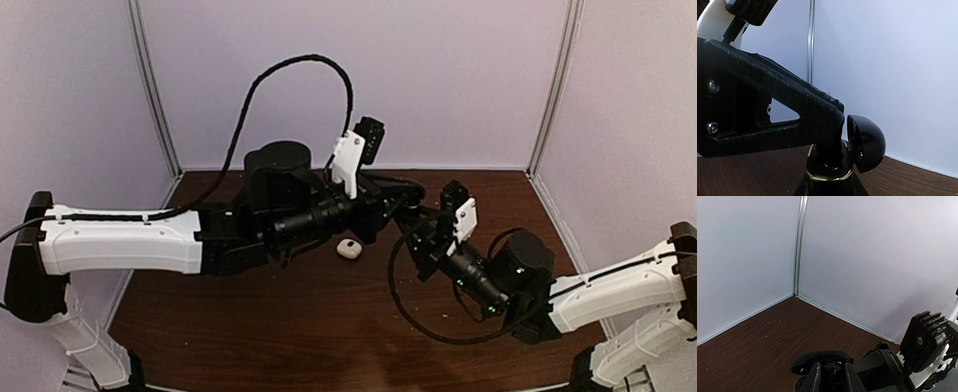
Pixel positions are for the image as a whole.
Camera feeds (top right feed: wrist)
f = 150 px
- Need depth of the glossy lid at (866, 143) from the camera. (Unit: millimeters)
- It's roughly 68 mm from the lens.
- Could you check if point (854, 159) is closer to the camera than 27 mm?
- no
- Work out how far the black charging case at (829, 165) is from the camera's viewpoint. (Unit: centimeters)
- The black charging case at (829, 165) sits about 6.1 cm away.
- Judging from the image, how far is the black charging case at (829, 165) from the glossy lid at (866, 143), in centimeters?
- Just about 2.1 cm.
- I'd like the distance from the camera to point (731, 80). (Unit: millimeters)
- 65 mm, roughly.
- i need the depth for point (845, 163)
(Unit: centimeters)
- It's roughly 6.2 cm from the lens.
